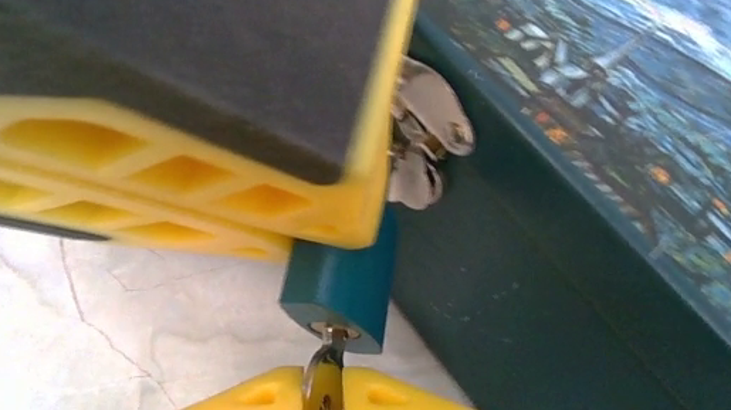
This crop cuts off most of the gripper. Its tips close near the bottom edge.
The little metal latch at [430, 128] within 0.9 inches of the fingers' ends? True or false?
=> false
